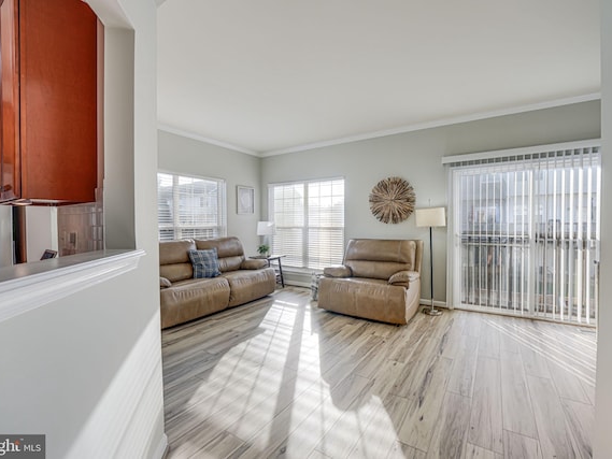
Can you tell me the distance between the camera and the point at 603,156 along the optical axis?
1269 mm

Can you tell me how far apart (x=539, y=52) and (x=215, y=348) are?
13.5 feet

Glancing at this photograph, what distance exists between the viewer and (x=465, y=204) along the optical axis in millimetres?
4018

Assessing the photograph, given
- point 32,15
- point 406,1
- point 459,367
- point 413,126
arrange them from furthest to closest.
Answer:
point 413,126
point 459,367
point 406,1
point 32,15

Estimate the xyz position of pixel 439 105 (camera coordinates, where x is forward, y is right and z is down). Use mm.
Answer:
(3628, 1739, -1608)

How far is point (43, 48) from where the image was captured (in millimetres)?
1292

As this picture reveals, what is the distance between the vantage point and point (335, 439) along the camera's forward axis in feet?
5.59

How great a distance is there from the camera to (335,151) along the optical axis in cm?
521

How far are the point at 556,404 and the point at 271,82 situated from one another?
3.72 meters

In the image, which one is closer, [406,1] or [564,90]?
[406,1]

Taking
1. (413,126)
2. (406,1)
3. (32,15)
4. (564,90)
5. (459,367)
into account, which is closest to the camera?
(32,15)

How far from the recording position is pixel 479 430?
174cm

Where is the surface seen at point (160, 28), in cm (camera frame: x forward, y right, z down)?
(221, -111, -154)

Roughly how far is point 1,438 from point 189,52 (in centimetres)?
279

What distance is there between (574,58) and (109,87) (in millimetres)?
3718

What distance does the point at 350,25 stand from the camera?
215cm

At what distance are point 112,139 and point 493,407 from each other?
2.85 m

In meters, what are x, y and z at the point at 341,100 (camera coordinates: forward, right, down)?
(3.50, 0.45, -1.60)

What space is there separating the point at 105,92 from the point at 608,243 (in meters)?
2.44

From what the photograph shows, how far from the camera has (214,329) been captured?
345 cm

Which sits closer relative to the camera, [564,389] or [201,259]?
[564,389]

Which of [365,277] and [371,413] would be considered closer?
[371,413]

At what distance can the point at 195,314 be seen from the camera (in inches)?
144
